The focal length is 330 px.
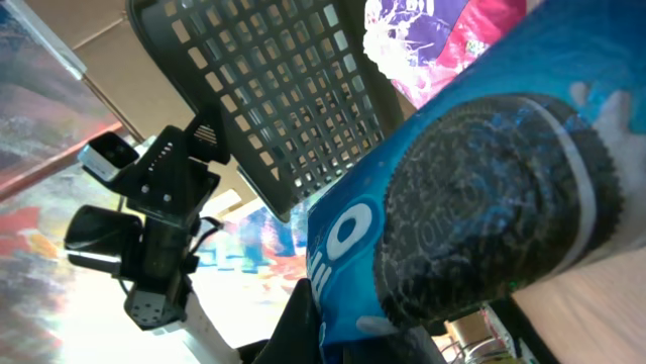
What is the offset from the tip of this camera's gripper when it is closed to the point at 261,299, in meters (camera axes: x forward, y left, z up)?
(1.231, 0.236, -0.448)

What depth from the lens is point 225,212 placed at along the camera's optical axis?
1.060 metres

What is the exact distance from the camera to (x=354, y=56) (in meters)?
0.478

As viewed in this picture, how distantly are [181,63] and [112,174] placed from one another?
0.546ft

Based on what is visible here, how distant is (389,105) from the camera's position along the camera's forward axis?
541 mm

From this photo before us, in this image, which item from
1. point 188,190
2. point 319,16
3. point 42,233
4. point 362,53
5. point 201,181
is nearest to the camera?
point 188,190

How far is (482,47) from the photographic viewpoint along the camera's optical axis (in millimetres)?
126

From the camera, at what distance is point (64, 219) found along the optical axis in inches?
39.45

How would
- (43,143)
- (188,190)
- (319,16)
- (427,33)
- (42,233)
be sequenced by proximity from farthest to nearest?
(42,233)
(43,143)
(319,16)
(188,190)
(427,33)

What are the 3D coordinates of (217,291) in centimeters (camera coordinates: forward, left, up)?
(125.7, 39.5, -42.7)

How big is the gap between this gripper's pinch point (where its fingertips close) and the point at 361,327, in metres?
0.034

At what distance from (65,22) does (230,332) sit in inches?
47.64

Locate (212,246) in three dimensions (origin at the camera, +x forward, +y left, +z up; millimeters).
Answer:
(1149, 378, -230)

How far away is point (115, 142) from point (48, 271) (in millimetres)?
1073

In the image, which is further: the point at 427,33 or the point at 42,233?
the point at 42,233

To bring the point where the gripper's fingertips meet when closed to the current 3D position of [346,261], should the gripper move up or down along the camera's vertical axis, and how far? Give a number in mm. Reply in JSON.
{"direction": "up", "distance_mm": 17}

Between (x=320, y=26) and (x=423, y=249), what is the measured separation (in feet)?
1.463

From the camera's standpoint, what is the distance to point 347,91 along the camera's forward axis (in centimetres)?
50.9

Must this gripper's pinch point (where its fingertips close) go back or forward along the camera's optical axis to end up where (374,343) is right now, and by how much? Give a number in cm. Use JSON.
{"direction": "back", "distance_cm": 3.7}

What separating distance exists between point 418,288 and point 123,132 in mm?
1031

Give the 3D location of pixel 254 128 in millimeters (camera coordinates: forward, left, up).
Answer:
(496, 99, 78)

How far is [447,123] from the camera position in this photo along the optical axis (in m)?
0.066

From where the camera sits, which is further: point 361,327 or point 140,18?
point 140,18

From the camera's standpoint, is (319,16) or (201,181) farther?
(319,16)

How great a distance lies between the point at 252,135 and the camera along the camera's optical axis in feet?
1.648

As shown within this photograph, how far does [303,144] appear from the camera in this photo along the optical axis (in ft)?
1.769
